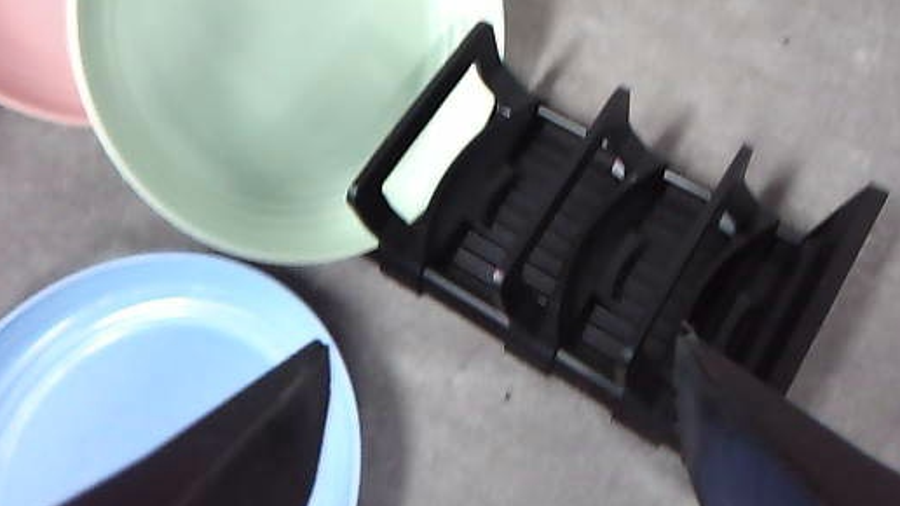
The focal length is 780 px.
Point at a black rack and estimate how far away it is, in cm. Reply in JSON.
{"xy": [630, 252], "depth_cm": 36.5}
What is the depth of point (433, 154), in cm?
37.9
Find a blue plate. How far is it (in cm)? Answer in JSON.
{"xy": [133, 344], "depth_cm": 37.4}
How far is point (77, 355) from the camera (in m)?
0.373
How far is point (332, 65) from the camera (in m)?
0.366
